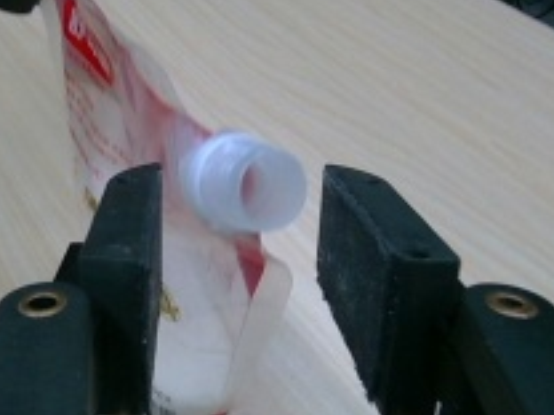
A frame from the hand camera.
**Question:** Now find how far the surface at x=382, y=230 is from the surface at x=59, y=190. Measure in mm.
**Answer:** 310 mm

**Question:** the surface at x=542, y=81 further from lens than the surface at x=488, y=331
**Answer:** yes

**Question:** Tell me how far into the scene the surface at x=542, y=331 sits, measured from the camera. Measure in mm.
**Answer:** 68 mm

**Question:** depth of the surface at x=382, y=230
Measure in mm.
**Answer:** 78 mm

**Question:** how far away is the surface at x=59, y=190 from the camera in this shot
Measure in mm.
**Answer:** 349 mm

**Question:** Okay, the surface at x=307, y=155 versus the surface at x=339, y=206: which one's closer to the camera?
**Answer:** the surface at x=339, y=206

